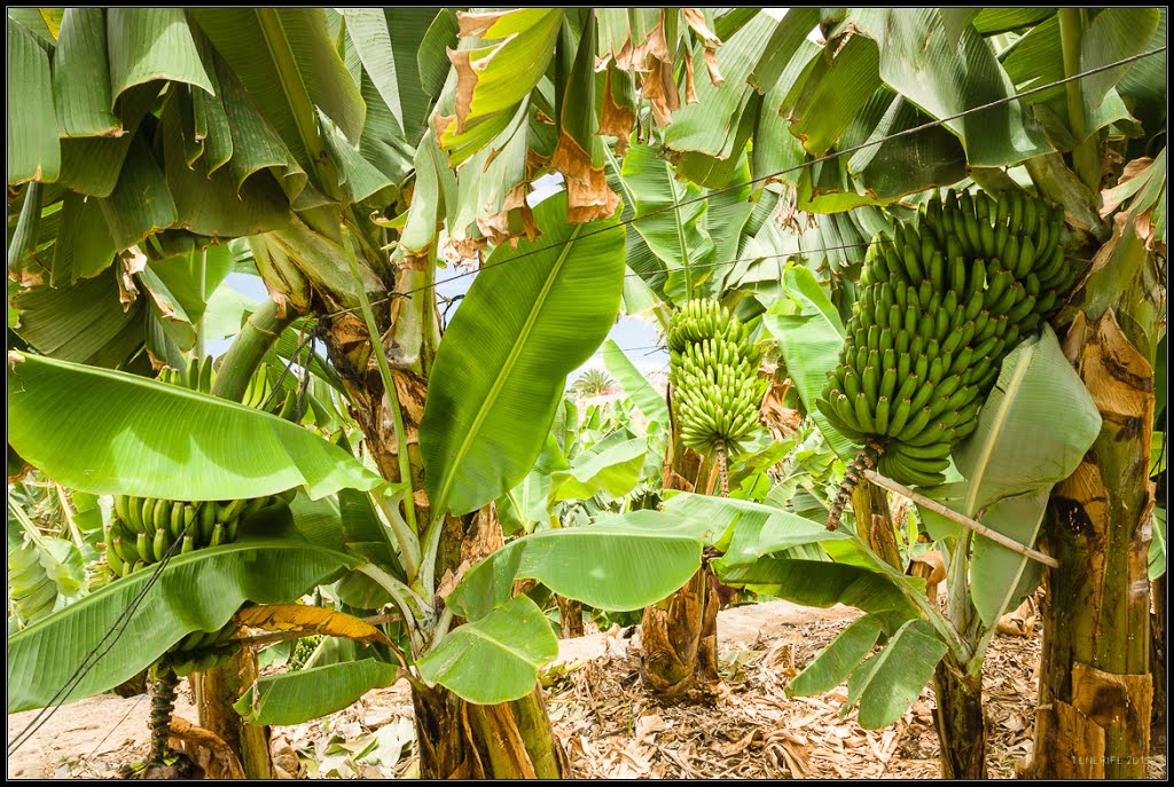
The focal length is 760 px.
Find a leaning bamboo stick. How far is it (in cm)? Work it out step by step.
Location: (961, 520)
Edge pixels: (865, 471), (1059, 567)
Size in pixels = sqrt((1059 - 865)^2 + (567 - 471)^2) = 216 px
Physical size: about 63.7 cm
Distance = focal length * physical size / size in pixels = 760 * 63.7 / 216 = 224.1 cm
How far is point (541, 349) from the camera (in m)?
2.262
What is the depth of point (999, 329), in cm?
222.2
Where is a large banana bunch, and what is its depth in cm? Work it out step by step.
Location: (940, 328)
Edge pixels: (830, 525), (1023, 196)
Size in pixels = sqrt((1023 - 830)^2 + (525 - 196)^2) = 381 px
Physical size: about 110.8 cm
Distance = focal length * physical size / size in pixels = 760 * 110.8 / 381 = 221.0 cm
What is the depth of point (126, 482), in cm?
175.6
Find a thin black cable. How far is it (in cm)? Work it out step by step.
Location: (790, 168)
Edge pixels: (327, 315), (1160, 52)
Size in pixels = sqrt((1160 - 327)^2 + (315 - 52)^2) = 874 px
Physical size: about 227.2 cm
Distance = focal length * physical size / size in pixels = 760 * 227.2 / 874 = 197.6 cm
